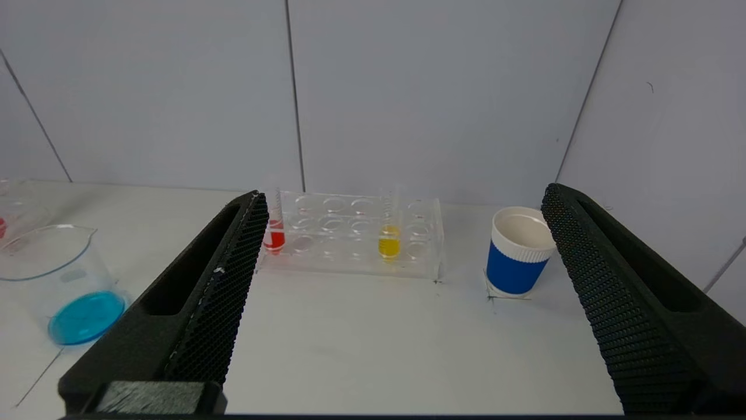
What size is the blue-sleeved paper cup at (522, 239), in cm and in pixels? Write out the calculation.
Actual size ≈ 10.9 cm
Edge pixels: (515, 297), (527, 207)
Size in pixels = √((527 - 515)² + (297 - 207)²) = 91 px
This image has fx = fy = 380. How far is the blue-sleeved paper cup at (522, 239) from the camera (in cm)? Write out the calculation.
Depth = focal length · actual size / size in pixels = 380 · 10.9 / 91 = 45.5 cm
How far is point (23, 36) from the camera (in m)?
0.492
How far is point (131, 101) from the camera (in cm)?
54.1
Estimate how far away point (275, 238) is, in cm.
46.7
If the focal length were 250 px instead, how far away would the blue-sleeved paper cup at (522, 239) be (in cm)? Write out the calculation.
Depth = focal length · actual size / size in pixels = 250 · 10.9 / 91 = 29.9 cm
